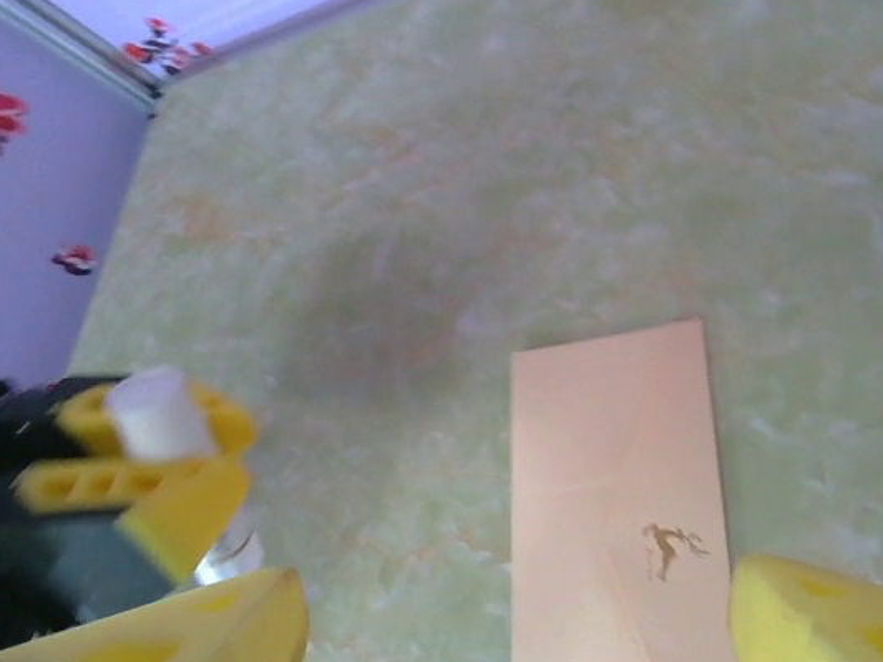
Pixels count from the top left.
Is 40cm more than the distance from the fingertips to the envelope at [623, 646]? Return a boolean. Answer: true
